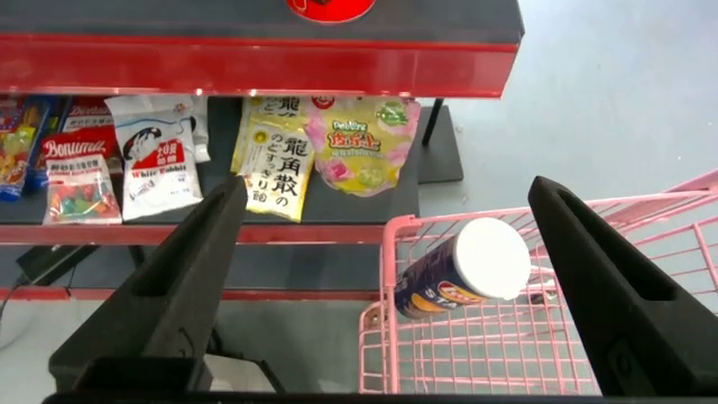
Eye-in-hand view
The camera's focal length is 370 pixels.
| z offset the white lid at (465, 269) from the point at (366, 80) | 1.5 inches. |
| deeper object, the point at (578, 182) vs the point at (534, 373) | The point at (578, 182). |
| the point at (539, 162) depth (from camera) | 49.8 inches. |
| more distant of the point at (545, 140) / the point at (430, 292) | The point at (545, 140). |
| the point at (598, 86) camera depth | 55.0 inches. |
